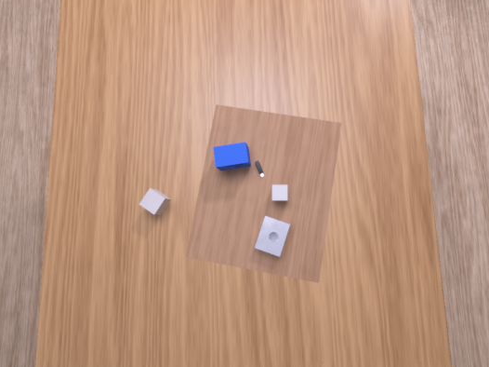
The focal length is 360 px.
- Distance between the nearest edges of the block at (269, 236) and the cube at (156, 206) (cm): 21.7
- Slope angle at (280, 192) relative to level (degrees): 0
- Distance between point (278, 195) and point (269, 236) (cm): 9.1
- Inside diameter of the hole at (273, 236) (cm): 2.1
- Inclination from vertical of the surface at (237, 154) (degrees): 90
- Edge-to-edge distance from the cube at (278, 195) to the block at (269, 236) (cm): 3.5
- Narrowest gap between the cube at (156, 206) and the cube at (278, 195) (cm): 23.3
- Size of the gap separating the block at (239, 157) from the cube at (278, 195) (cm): 6.7
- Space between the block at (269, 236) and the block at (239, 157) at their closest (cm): 11.6
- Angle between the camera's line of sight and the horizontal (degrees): 81
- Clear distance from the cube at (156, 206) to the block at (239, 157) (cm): 13.1
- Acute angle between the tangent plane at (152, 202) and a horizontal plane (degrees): 0
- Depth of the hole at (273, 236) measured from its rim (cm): 1.5
